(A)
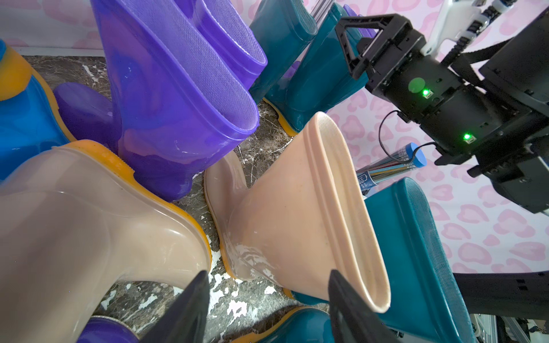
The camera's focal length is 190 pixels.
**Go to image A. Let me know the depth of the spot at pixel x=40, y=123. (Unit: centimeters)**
22.7 centimetres

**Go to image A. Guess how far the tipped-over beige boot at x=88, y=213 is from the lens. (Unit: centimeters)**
17.8 centimetres

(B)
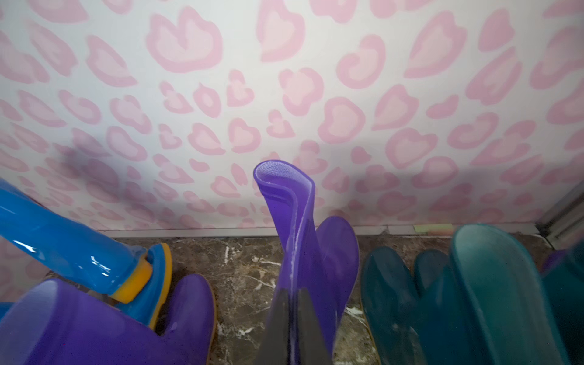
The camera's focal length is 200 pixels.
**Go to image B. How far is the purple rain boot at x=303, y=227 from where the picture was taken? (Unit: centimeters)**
11.1 centimetres

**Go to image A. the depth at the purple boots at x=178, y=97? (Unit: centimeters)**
14.5 centimetres

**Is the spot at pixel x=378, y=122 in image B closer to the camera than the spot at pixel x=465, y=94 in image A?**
no

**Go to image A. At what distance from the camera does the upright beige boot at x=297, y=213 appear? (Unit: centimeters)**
18.8 centimetres

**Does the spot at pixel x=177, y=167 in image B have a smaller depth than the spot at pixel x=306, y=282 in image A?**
no

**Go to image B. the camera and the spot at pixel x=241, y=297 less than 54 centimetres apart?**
yes

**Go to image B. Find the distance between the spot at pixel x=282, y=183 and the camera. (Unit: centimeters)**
13.6 centimetres

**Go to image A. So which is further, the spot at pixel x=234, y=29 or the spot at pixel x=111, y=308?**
the spot at pixel x=111, y=308

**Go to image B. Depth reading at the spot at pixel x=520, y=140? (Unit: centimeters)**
30.3 centimetres

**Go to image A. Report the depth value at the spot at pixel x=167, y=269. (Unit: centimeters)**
24.4 centimetres

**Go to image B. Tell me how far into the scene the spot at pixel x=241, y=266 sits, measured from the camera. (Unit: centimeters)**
44.4 centimetres

